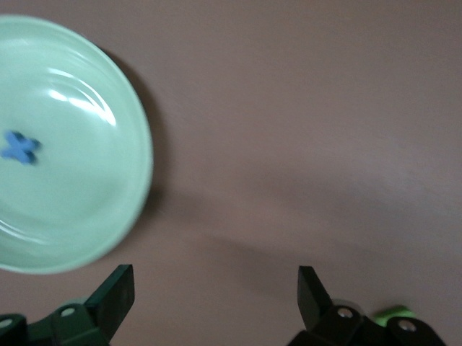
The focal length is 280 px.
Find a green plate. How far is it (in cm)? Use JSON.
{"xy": [87, 179], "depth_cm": 23.8}
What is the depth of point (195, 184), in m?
0.244
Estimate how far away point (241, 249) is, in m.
0.251
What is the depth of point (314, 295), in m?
0.119
